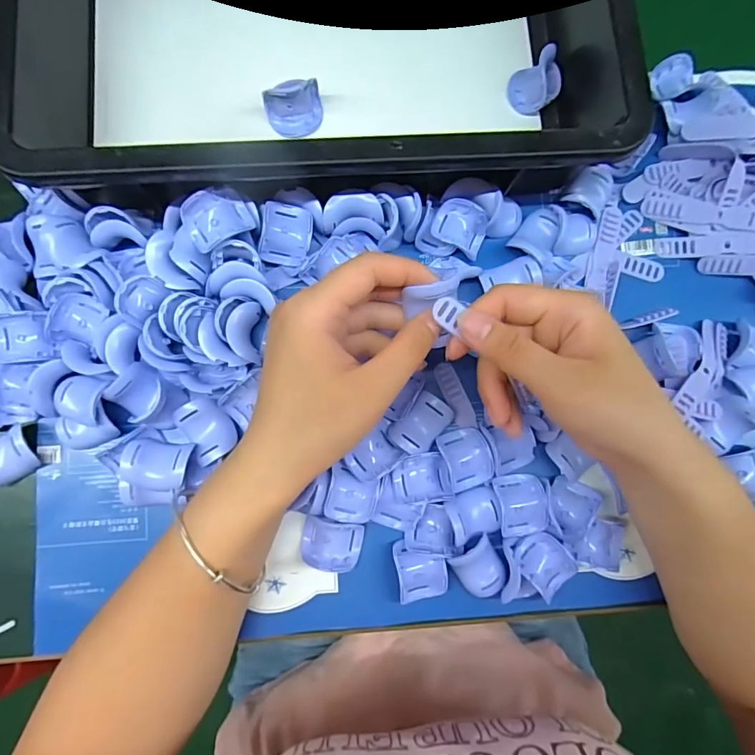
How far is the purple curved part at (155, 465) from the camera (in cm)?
28.5
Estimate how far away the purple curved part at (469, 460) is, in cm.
30.2
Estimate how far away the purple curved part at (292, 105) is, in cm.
31.3
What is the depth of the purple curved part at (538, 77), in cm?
32.2
